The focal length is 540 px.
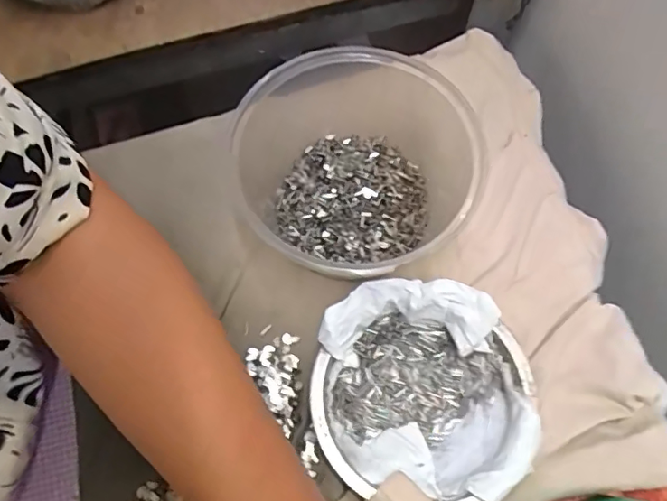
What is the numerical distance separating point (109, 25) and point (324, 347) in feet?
0.91

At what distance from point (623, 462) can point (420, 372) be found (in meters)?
0.12

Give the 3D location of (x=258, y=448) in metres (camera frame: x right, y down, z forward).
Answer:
(-0.030, 0.081, 0.220)

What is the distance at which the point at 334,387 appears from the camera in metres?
0.32

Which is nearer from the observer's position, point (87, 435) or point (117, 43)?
point (87, 435)

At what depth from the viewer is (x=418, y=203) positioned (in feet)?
1.17

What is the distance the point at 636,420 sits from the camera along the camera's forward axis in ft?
1.00

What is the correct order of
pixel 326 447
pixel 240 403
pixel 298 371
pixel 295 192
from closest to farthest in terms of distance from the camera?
pixel 240 403
pixel 326 447
pixel 298 371
pixel 295 192

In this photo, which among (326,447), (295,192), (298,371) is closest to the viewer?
(326,447)

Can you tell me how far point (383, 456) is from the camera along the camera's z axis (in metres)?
0.30

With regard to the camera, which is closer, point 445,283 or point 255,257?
point 445,283

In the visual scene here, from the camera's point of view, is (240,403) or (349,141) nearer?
(240,403)

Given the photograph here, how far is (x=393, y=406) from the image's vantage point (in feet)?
1.04

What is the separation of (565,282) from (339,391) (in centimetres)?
16.1

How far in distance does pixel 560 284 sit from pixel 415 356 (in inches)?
4.19

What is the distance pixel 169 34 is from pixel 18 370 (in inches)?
9.44

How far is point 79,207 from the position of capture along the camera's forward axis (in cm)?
24.0

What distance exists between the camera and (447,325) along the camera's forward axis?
1.050 ft

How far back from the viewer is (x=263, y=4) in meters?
0.39

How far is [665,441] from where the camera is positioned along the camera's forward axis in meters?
0.29

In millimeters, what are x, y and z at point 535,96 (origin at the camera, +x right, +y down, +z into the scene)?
(151, -116, 399)

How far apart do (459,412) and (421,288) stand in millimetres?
77

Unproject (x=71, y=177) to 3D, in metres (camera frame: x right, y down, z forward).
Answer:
(-0.115, -0.032, 0.238)
